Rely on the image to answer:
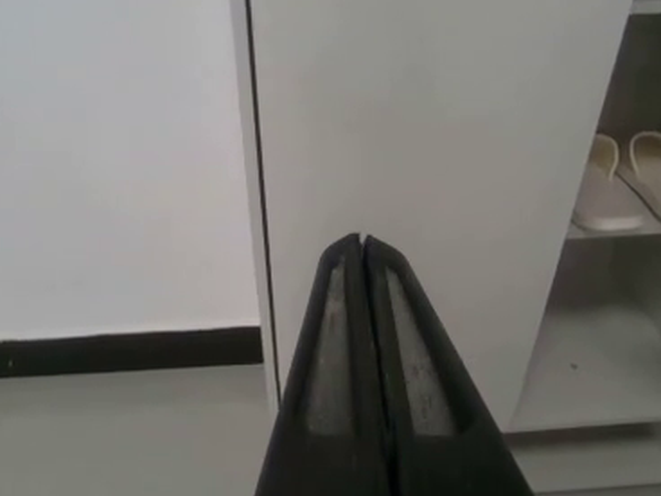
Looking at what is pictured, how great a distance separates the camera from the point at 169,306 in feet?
2.489

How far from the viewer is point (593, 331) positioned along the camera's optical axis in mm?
720

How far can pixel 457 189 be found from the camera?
0.425 metres

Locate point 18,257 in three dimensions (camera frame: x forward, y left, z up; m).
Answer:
(0.700, 0.384, -0.012)

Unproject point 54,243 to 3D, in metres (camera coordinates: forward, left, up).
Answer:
(0.696, 0.336, 0.005)

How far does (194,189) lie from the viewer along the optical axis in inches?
26.72

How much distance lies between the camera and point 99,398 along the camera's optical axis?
0.761 m

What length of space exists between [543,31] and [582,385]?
44.0 cm

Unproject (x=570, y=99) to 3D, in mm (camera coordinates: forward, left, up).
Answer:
(395, -158, 98)

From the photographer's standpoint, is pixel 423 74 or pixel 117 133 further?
pixel 117 133

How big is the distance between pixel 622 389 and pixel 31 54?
0.732 metres

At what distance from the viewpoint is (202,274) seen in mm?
739

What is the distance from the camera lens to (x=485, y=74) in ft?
1.252

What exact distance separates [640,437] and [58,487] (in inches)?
28.76

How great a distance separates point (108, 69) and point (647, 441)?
2.561ft

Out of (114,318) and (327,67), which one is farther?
(114,318)

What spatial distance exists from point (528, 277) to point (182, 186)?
399mm

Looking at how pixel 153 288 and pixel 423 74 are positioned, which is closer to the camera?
pixel 423 74

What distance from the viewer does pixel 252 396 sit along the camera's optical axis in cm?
77.1

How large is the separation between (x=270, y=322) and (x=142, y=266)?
1.047ft

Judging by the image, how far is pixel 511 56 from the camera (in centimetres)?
37.7
